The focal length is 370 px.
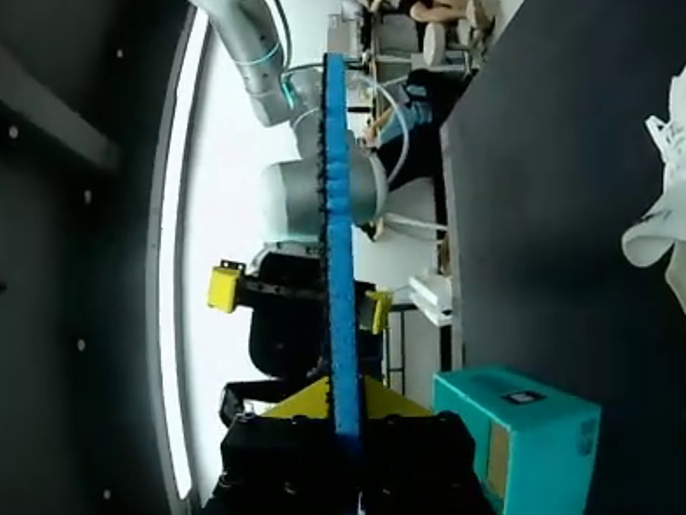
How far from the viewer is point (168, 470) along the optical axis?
264.5 cm

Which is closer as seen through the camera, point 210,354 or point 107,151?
point 107,151

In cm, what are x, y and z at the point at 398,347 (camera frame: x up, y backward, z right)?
(-78.7, -313.3, 47.5)

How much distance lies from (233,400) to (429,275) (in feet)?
6.163

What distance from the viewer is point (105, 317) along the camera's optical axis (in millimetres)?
2763

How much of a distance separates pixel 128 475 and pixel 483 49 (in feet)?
15.506

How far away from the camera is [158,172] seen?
291.1 centimetres

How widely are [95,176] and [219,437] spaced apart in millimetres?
2621

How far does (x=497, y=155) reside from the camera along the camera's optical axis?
0.691 m

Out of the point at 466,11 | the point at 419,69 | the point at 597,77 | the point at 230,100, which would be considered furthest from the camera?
the point at 230,100

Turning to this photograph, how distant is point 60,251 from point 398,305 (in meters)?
2.890

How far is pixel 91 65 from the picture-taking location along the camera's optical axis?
2.445 m

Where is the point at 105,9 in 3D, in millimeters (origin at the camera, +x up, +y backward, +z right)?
(2304, -2378, -2293)

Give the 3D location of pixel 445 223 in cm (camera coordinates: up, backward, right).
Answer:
(30.1, -321.7, 91.6)

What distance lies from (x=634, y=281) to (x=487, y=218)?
45.3cm

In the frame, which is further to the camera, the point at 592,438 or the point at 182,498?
the point at 182,498

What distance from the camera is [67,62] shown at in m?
2.082

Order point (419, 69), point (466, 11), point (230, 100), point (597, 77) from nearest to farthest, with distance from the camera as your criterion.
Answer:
1. point (597, 77)
2. point (466, 11)
3. point (419, 69)
4. point (230, 100)

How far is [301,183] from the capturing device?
1.510 feet

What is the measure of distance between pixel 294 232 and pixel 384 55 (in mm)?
3001

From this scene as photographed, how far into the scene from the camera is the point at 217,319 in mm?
3149

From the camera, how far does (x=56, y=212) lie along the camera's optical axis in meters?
2.288

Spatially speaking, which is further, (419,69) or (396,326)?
(396,326)
